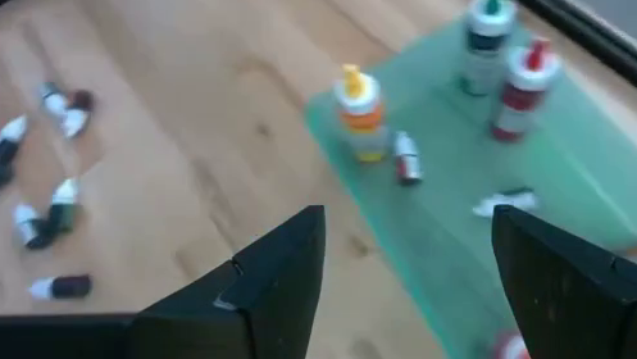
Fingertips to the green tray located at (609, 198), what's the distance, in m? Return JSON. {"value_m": 0.291}
